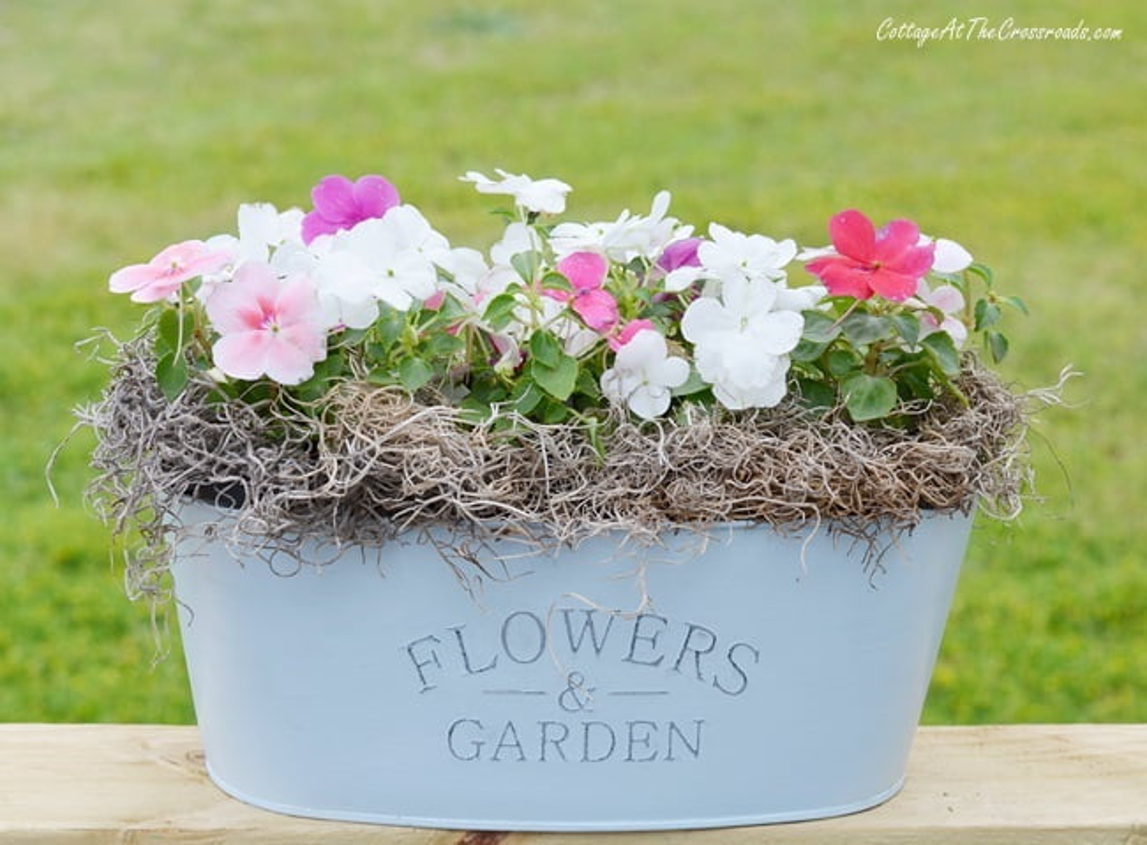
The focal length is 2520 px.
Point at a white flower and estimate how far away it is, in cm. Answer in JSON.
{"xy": [376, 265], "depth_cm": 93.6}
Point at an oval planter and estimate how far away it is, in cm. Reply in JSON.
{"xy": [569, 681], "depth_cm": 93.4}
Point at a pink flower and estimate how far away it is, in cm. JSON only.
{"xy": [872, 258], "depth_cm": 94.3}
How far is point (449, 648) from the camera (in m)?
0.930
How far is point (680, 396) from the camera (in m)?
0.943
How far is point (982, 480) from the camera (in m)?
0.950
